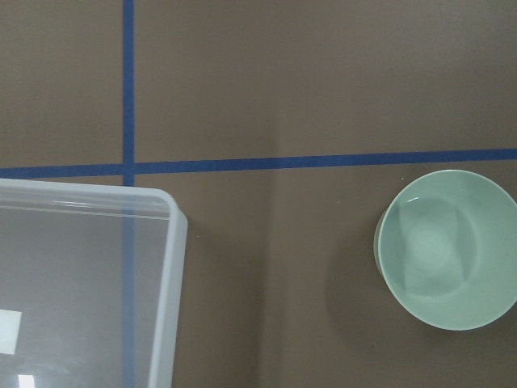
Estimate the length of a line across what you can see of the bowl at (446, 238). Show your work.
Real span ~ 12.1 cm
Edges: (445, 170), (445, 328)
Span in pixels = 328 - 170 = 158 px
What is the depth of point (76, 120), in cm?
32.4
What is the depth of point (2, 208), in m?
0.32
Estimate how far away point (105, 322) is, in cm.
31.0
